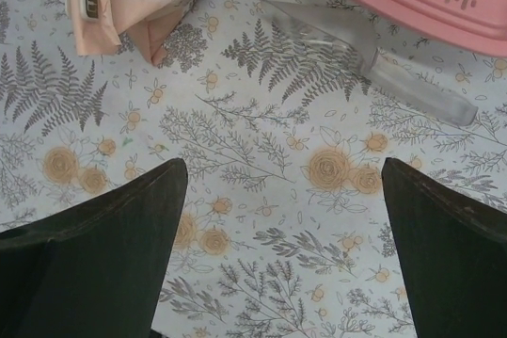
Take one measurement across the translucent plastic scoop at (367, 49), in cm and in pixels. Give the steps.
Actual size ≈ 22.1 cm
Edges: (285, 3), (476, 112)
Size in the image = √((476 − 285)² + (112 − 3)²) = 220 px
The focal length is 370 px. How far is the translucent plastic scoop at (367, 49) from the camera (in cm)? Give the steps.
Distance = focal length × actual size ÷ size in the image = 370 × 22.1 ÷ 220 = 37.2 cm
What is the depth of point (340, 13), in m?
0.371
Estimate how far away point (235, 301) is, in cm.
38.4
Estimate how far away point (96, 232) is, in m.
0.081
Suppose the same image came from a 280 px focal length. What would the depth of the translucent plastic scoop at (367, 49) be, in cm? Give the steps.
Distance = focal length × actual size ÷ size in the image = 280 × 22.1 ÷ 220 = 28.1 cm
